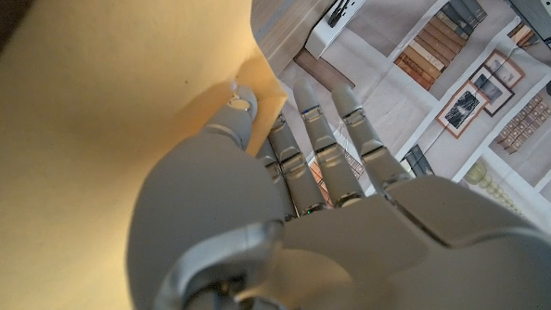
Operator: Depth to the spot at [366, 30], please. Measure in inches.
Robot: 21.3 in
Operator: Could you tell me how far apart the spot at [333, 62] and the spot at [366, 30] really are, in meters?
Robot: 0.119 m
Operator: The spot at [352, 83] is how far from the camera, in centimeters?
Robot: 52.2 cm
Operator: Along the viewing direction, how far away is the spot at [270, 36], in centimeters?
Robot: 28.2 cm
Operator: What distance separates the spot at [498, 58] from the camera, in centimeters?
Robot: 50.4 cm
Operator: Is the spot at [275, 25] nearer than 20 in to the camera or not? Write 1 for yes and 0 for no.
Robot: 1
